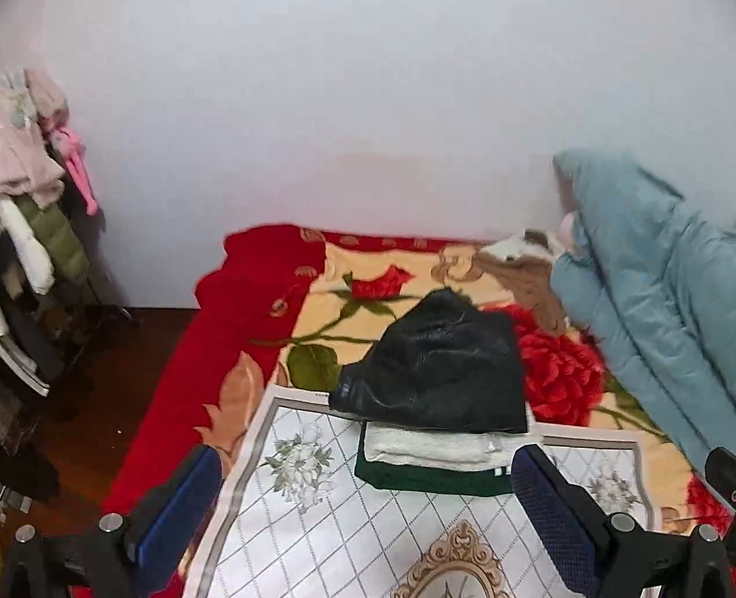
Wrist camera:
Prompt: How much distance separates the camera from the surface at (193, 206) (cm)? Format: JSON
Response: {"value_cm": 120.8}

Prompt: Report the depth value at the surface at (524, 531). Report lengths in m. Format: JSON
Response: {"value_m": 0.493}

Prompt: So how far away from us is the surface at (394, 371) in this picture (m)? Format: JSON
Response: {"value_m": 0.578}

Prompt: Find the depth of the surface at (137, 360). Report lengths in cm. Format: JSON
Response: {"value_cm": 129.0}

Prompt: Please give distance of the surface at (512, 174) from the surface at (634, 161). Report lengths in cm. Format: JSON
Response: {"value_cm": 44.0}

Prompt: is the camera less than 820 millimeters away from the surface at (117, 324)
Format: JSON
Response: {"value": false}

